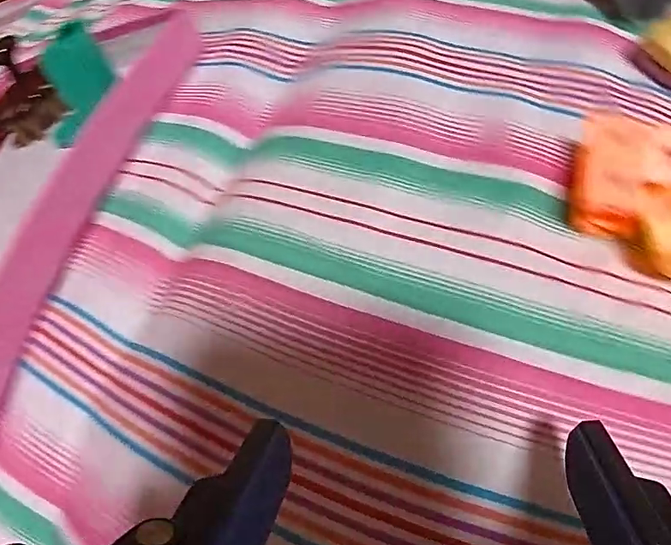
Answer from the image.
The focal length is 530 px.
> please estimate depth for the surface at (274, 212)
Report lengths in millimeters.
196
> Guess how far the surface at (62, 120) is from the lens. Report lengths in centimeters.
29.6
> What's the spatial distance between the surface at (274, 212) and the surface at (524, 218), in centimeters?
9.0
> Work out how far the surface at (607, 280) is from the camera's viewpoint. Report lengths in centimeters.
15.0
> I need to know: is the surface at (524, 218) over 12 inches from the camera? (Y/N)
N
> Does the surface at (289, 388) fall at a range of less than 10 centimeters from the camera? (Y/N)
N
